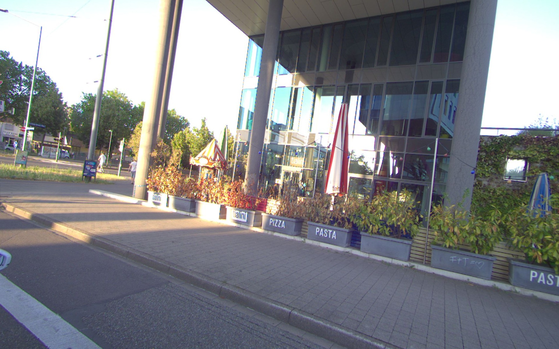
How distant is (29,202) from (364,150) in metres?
13.5

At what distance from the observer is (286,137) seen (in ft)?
57.2

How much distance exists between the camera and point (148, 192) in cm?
996

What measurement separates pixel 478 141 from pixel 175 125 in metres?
75.8

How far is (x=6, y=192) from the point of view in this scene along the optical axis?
955 cm

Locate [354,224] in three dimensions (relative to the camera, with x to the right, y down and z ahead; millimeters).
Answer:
(1755, 961, 6838)

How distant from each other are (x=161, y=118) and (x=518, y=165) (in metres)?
19.3

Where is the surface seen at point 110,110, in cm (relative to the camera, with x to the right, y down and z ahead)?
(-3456, -1404, 5835)

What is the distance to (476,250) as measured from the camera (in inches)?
211

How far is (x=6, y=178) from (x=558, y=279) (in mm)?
19475

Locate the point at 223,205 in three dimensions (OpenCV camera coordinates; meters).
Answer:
(-1.66, 0.66, 8.33)

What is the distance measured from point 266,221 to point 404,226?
3323 mm

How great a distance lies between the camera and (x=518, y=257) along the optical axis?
5317 mm

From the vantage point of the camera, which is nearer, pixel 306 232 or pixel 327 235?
pixel 327 235

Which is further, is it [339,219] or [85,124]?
[85,124]

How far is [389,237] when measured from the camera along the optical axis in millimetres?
6122

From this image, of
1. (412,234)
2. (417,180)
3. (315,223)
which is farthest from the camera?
(417,180)

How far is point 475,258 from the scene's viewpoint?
526cm

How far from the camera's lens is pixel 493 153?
16.4 metres

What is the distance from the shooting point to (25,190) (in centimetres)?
1073

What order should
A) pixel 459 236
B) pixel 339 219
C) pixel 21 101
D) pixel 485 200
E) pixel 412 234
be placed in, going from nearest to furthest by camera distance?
1. pixel 459 236
2. pixel 412 234
3. pixel 339 219
4. pixel 485 200
5. pixel 21 101

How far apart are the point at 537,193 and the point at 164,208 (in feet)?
51.1

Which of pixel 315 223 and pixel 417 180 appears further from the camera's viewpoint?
pixel 417 180
